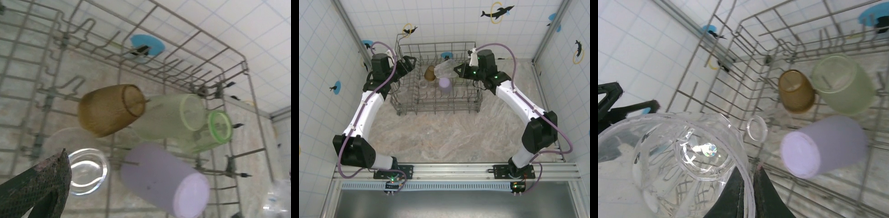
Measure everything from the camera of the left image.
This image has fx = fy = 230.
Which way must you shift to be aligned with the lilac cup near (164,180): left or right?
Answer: left
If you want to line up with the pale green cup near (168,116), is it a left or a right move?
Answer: left
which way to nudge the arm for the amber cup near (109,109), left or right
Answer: left
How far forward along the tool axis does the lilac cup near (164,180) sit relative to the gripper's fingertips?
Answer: 13.0 centimetres
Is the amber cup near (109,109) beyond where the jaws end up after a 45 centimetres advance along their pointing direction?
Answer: no
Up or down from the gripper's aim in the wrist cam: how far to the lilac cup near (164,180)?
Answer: down 16.6 centimetres
